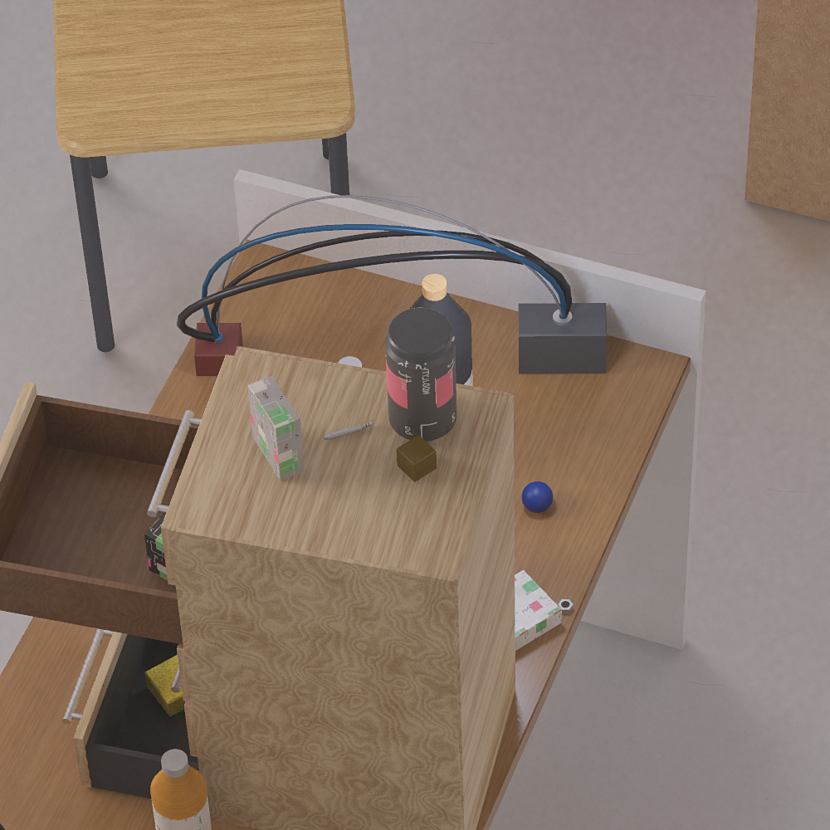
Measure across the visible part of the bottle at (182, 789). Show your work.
True span ≈ 6.2 cm
Edges: (151, 794), (206, 787)
Span in pixels = √((206 − 151)² + (794 − 787)²) = 55 px
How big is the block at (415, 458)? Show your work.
True span ≈ 4.2 cm
Edges: (400, 468), (432, 448)
Span in pixels = √((432 − 400)² + (468 − 448)²) = 38 px
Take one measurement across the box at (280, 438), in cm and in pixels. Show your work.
True span ≈ 10.9 cm
Edges: (257, 381), (295, 474)
Span in pixels = √((295 − 257)² + (474 − 381)²) = 100 px
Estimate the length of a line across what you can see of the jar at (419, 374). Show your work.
True span ≈ 7.2 cm
Edges: (386, 375), (455, 373)
Span in pixels = √((455 − 386)² + (375 − 373)²) = 69 px
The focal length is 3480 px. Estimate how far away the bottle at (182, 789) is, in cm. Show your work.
Depth = focal length × true span ÷ span in pixels = 3480 × 6.2 ÷ 55 = 392.3 cm
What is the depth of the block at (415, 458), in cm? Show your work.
Depth = focal length × true span ÷ span in pixels = 3480 × 4.2 ÷ 38 = 384.6 cm
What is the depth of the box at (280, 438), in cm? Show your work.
Depth = focal length × true span ÷ span in pixels = 3480 × 10.9 ÷ 100 = 379.3 cm
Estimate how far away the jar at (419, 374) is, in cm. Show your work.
Depth = focal length × true span ÷ span in pixels = 3480 × 7.2 ÷ 69 = 363.1 cm
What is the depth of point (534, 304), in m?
4.515
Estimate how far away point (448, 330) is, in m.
3.668
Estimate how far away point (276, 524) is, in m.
3.689
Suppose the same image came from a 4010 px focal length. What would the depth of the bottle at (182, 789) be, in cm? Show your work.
Depth = focal length × true span ÷ span in pixels = 4010 × 6.2 ÷ 55 = 452.0 cm
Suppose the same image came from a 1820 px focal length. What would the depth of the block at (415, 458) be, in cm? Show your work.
Depth = focal length × true span ÷ span in pixels = 1820 × 4.2 ÷ 38 = 201.2 cm
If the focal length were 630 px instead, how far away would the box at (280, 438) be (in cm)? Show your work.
Depth = focal length × true span ÷ span in pixels = 630 × 10.9 ÷ 100 = 68.7 cm
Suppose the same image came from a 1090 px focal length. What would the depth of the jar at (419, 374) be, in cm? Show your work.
Depth = focal length × true span ÷ span in pixels = 1090 × 7.2 ÷ 69 = 113.7 cm
